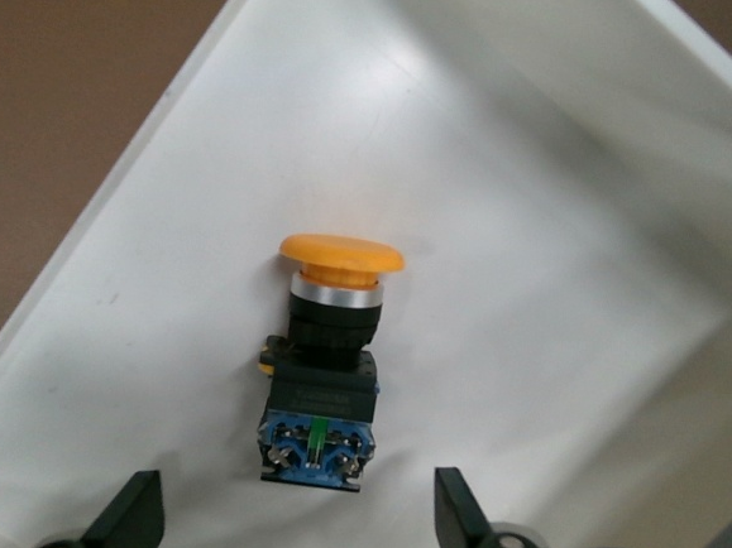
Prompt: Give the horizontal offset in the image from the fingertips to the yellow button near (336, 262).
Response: Right by 13 mm

